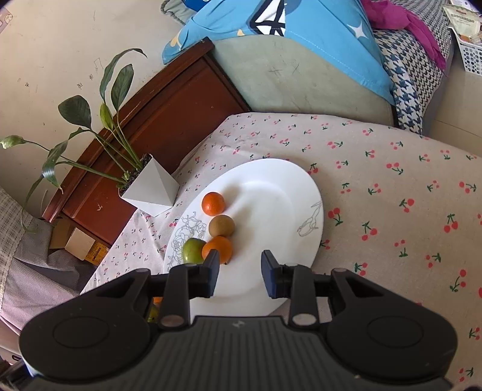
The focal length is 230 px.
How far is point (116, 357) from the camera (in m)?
0.038
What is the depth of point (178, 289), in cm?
7.4
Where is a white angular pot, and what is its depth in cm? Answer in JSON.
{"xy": [150, 192], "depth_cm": 35.7}
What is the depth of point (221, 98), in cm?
45.1
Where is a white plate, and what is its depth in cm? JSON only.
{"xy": [280, 186], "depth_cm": 24.1}
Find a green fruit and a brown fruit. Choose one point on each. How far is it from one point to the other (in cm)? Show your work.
Green fruit: pixel (192, 250), depth ≈ 21.6 cm
Brown fruit: pixel (221, 226), depth ≈ 23.5 cm
Difference in the image plane ≈ 3.6 cm
Depth difference = 23.5 - 21.6 = 1.9 cm
Straight-line distance = sqrt(difference in the image plane^2 + depth difference^2) = sqrt(3.6^2 + 1.9^2) = 4.1 cm
